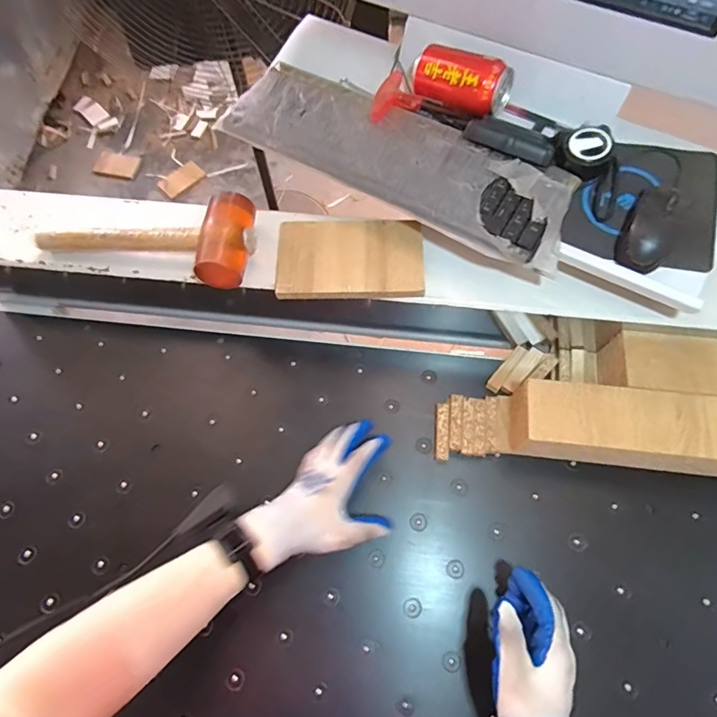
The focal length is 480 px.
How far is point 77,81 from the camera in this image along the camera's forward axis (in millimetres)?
2284

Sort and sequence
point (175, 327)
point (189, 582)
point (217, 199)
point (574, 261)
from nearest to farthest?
point (189, 582) < point (574, 261) < point (217, 199) < point (175, 327)

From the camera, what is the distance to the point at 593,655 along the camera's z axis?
0.546 m

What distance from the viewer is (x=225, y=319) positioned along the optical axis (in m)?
0.729

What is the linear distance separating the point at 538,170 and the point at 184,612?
23.56 inches

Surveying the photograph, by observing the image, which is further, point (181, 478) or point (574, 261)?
point (181, 478)

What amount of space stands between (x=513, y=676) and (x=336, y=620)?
0.732 feet

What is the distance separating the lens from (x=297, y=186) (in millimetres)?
2036

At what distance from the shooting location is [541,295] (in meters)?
0.593

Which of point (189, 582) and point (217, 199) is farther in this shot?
point (217, 199)

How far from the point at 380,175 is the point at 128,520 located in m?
0.540

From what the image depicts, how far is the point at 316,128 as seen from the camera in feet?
1.985

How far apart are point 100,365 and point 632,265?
725mm

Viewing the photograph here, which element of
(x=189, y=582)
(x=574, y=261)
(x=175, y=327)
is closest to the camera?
(x=189, y=582)

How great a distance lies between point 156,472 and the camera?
641 mm

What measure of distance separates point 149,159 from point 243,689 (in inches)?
86.75

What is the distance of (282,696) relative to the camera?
542mm

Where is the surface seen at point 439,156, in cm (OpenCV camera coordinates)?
(9.8, -24.4, 57.5)

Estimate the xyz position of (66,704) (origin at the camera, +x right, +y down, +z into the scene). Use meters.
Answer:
(-0.238, 0.282, 0.388)

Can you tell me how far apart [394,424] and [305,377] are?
0.143 m

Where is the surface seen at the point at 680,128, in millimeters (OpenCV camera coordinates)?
(626, -448, 926)

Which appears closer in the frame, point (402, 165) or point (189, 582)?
point (189, 582)

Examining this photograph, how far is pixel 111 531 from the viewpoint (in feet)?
2.014
